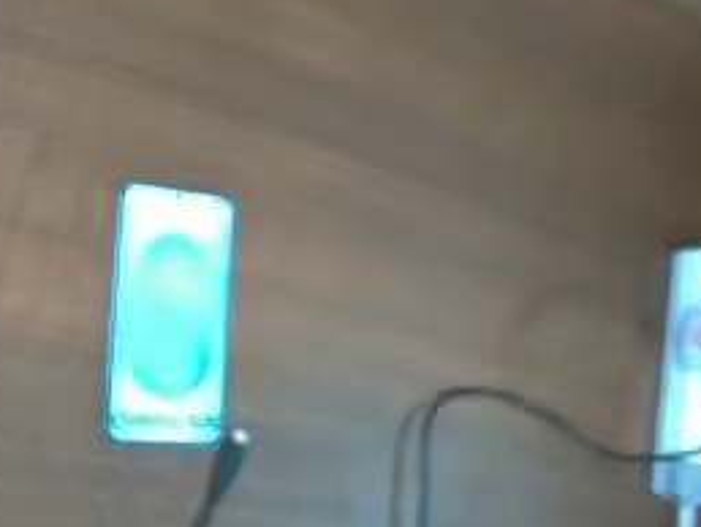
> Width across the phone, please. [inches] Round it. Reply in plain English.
Best guess: 3 in.
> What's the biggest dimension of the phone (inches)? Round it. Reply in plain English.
Looks like 6 in.
